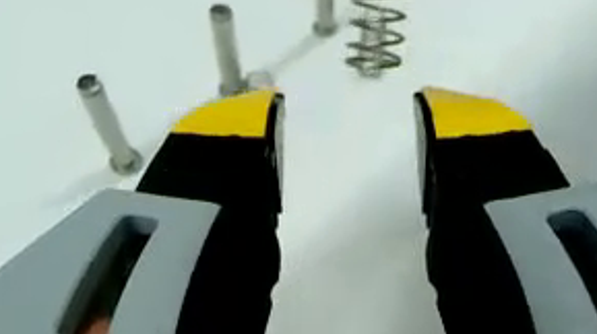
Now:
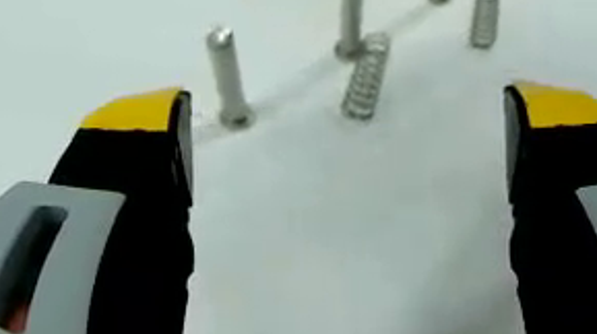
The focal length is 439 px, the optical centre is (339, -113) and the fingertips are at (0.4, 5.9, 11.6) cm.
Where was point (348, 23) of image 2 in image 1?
[225, 63]
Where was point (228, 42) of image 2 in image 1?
[98, 89]
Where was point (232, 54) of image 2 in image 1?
[105, 101]
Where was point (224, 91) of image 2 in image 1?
[107, 138]
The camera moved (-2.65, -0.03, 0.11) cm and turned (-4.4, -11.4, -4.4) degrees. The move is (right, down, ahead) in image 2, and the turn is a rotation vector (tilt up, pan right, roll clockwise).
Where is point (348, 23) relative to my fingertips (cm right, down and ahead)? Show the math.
In image 1: (225, 63)
Lens distortion: too large to triangulate
Estimated depth ≈ 22.2 cm
Right of the camera ≈ 0.4 cm
Down from the camera ≈ 7.2 cm
From the fingertips = (right, down, depth) − fingertips = (0.4, 7.2, 22.2) − (0.4, 5.9, 11.6) = (0.0, 1.3, 10.6) cm
Between the fingers? no
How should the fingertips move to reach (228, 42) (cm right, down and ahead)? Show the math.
In image 1: (98, 89)
Lens distortion: too large to triangulate
Estimated depth ≈ 16.5 cm
Right of the camera ≈ -4.5 cm
Down from the camera ≈ 6.3 cm
From the fingertips = (right, down, depth) − fingertips = (-4.5, 6.3, 16.5) − (0.4, 5.9, 11.6) = (-4.9, 0.4, 4.9) cm
Between the fingers? no
